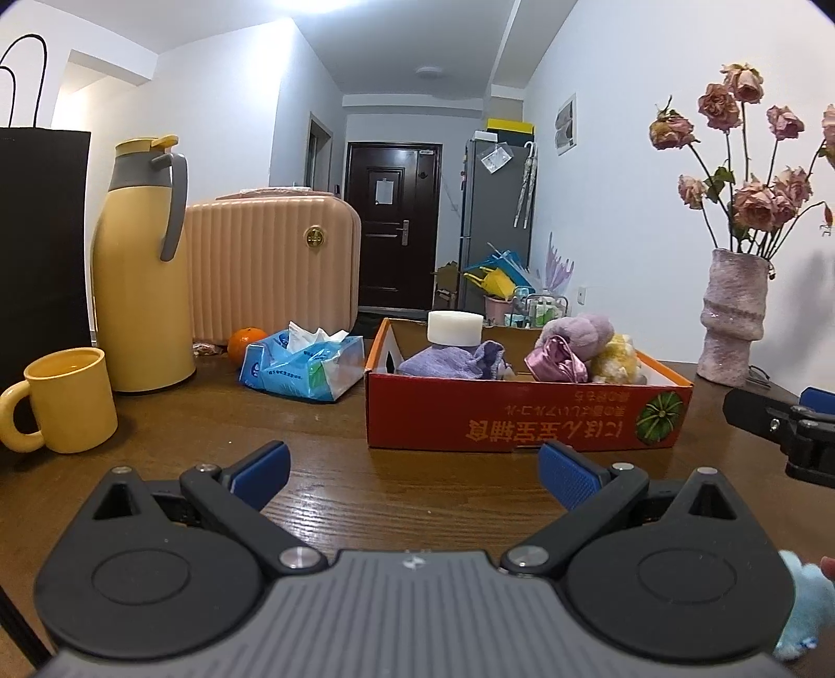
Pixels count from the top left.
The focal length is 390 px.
Operator: If you use the blue tissue pack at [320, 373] as a reference, is the white foam cylinder on the left or the right in the photo?
Robot: right
Operator: Tell me the move, in the camera's own directions (left/right, up/down, forward/back), that brings the blue tissue pack at [320, 373] to where the orange at [236, 359] is. Measure in cm.
Robot: 13.7cm left; 1.2cm up; 7.1cm forward
Operator: When the lilac cloth at [482, 361] is moved to the orange at [236, 359], does it go right or left in the photo?
Robot: left
